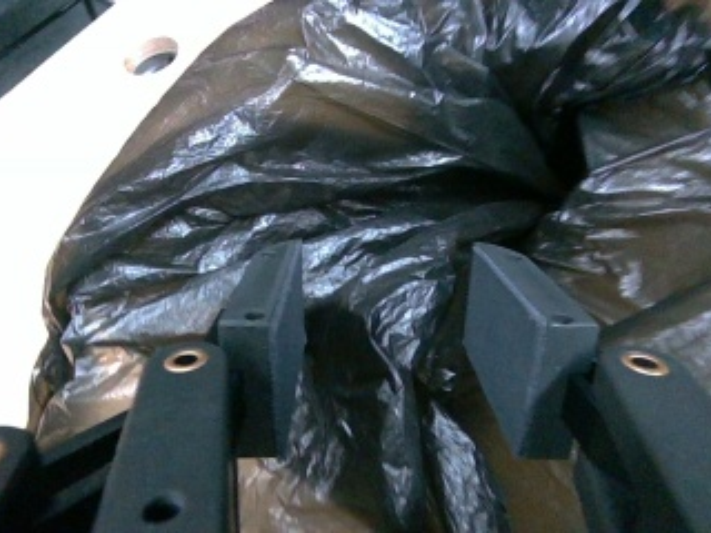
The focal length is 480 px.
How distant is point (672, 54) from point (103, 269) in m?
0.173

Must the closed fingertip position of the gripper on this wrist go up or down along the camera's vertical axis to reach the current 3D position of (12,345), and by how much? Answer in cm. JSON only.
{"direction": "down", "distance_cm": 4.0}

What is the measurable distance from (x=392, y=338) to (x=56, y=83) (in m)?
0.412

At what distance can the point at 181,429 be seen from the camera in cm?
5.6

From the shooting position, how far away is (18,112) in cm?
38.0

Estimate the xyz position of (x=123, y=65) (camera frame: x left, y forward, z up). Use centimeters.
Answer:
(19.3, 39.3, 16.7)

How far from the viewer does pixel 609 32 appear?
0.472 ft

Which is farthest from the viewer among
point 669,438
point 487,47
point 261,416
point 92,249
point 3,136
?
point 3,136

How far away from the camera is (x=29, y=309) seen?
0.958ft

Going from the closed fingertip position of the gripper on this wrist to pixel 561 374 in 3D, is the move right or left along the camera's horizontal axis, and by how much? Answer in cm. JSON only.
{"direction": "right", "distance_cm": 2.6}

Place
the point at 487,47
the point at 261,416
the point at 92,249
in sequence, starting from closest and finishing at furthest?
1. the point at 261,416
2. the point at 92,249
3. the point at 487,47

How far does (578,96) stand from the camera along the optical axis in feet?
0.499

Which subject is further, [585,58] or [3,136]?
[3,136]

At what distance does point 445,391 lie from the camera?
0.119 m

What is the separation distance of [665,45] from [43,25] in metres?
1.778

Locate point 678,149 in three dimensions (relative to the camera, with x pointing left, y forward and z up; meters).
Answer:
(-0.093, 0.141, 0.034)

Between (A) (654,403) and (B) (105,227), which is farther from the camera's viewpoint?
(B) (105,227)

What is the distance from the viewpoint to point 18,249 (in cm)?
31.5

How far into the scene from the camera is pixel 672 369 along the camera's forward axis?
0.229 feet

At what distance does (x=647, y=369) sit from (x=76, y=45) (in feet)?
1.621

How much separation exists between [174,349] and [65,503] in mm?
23

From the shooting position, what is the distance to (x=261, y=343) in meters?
0.074

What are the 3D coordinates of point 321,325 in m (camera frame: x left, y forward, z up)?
(0.009, 0.125, -0.015)

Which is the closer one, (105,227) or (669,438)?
(669,438)

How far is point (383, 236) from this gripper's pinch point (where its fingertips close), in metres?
0.034

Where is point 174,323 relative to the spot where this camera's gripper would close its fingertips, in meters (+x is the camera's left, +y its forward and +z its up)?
(0.053, 0.009, -0.007)
